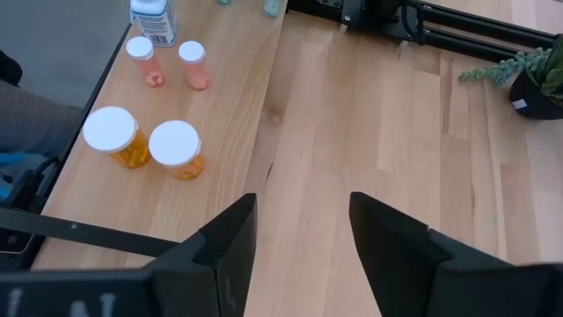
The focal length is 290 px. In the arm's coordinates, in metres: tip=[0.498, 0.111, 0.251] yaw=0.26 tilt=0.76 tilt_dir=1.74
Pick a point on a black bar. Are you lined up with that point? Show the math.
Black bar: pixel (22, 221)
Going straight down, the gripper lands at: (273, 252)
Error right in the image ≈ -0.159 m
Error up in the image ≈ 0.003 m
Image right, in the arm's axes = (cos(yaw), sin(yaw)) = (cos(0.26), sin(0.26)) = (0.966, 0.257)
Image up, in the arm's axes = (-sin(yaw), cos(yaw)) = (-0.257, 0.966)
Move = error right × image right + error up × image up = -0.159 × (0.966, 0.257) + 0.003 × (-0.257, 0.966) = (-0.154, -0.038) m
New position = tip + move = (0.498, 0.111) + (-0.154, -0.038) = (0.344, 0.073) m
Length of the move = √((-0.154)² + (-0.038)²) = 0.159 m
Lined up (within 0.02 m)? 0.159 ≥ 0.02, so no
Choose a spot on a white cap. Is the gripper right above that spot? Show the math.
White cap: pixel (174, 143)
Going straight down, the gripper lands at: (273, 252)
Error right in the image ≈ -0.100 m
Error up in the image ≈ 0.087 m
Image right, in the arm's axes = (cos(yaw), sin(yaw)) = (cos(0.26), sin(0.26)) = (0.966, 0.257)
Image up, in the arm's axes = (-sin(yaw), cos(yaw)) = (-0.257, 0.966)
Move = error right × image right + error up × image up = -0.100 × (0.966, 0.257) + 0.087 × (-0.257, 0.966) = (-0.119, 0.058) m
New position = tip + move = (0.498, 0.111) + (-0.119, 0.058) = (0.379, 0.169) m
Length of the move = √((-0.119)² + 0.058²) = 0.132 m
Lined up (within 0.02 m)? 0.132 ≥ 0.02, so no
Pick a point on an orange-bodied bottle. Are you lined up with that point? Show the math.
Orange-bodied bottle: pixel (139, 47)
Going straight down, the gripper lands at: (273, 252)
Error right in the image ≈ -0.152 m
Error up in the image ≈ 0.196 m
Image right, in the arm's axes = (cos(yaw), sin(yaw)) = (cos(0.26), sin(0.26)) = (0.966, 0.257)
Image up, in the arm's axes = (-sin(yaw), cos(yaw)) = (-0.257, 0.966)
Move = error right × image right + error up × image up = -0.152 × (0.966, 0.257) + 0.196 × (-0.257, 0.966) = (-0.197, 0.150) m
New position = tip + move = (0.498, 0.111) + (-0.197, 0.150) = (0.301, 0.261) m
Length of the move = √((-0.197)² + 0.150²) = 0.248 m
Lined up (within 0.02 m)? 0.248 ≥ 0.02, so no
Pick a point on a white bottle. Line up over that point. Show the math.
White bottle: pixel (155, 17)
Going straight down, the gripper lands at: (273, 252)
Error right in the image ≈ -0.147 m
Error up in the image ≈ 0.246 m
Image right, in the arm's axes = (cos(yaw), sin(yaw)) = (cos(0.26), sin(0.26)) = (0.966, 0.257)
Image up, in the arm's axes = (-sin(yaw), cos(yaw)) = (-0.257, 0.966)
Move = error right × image right + error up × image up = -0.147 × (0.966, 0.257) + 0.246 × (-0.257, 0.966) = (-0.205, 0.200) m
New position = tip + move = (0.498, 0.111) + (-0.205, 0.200) = (0.293, 0.311) m
Length of the move = √((-0.205)² + 0.200²) = 0.286 m
Already lined up (within 0.02 m)? 0.286 ≥ 0.02, so no
